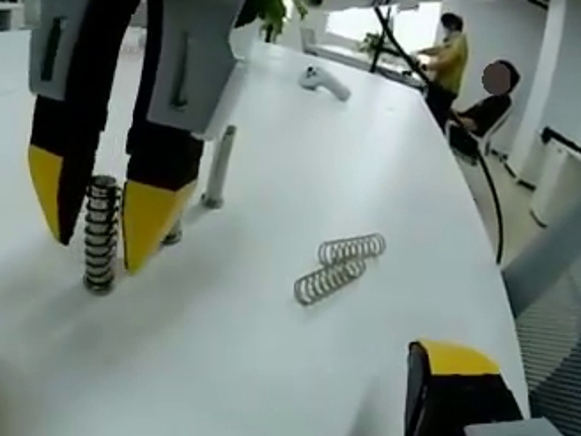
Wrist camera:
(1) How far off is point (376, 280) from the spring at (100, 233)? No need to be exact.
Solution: 17 centimeters
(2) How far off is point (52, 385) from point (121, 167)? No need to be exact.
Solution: 20 centimeters
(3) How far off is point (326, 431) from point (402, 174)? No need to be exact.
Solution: 36 centimeters
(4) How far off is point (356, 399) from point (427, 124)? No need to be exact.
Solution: 82 centimeters
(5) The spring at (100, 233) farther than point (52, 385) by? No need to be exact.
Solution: 3 centimeters
